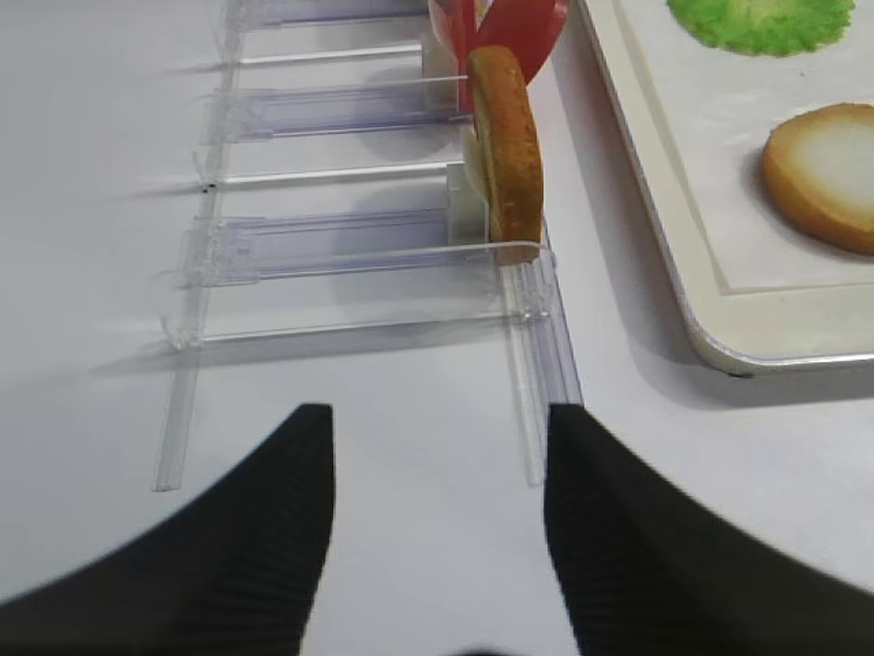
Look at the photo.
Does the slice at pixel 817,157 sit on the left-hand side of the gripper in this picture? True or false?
False.

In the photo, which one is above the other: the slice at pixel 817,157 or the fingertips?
The slice at pixel 817,157.

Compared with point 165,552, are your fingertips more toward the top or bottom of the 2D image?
Top.

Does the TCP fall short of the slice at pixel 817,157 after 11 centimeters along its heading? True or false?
True.

